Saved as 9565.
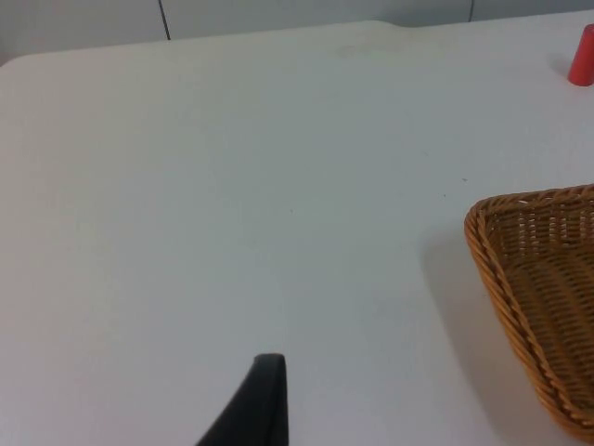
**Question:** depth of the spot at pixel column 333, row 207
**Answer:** 54.4 cm.

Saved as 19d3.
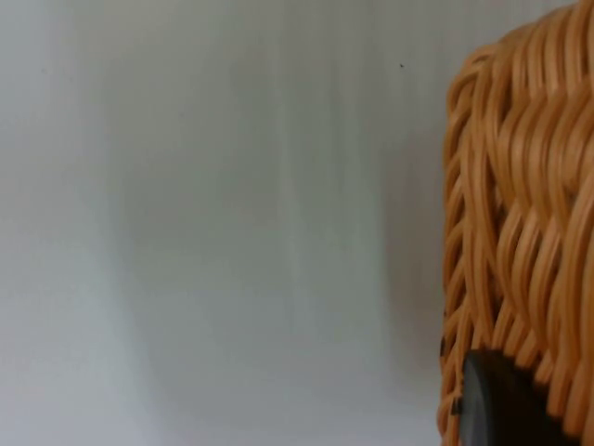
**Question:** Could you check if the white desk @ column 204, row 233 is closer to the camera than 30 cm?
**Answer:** Yes.

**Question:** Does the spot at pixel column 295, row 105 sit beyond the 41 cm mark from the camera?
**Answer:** No.

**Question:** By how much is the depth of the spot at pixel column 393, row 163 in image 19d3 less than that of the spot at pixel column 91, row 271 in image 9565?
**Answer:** 29.5 cm.

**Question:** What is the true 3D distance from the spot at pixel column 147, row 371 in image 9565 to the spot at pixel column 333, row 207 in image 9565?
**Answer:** 22.5 cm.

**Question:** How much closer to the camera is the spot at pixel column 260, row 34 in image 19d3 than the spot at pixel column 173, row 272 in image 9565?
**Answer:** 32.6 cm.

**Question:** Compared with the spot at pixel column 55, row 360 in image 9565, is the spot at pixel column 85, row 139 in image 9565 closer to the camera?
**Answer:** No.

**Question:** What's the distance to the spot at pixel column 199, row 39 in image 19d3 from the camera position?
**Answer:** 16.5 cm.

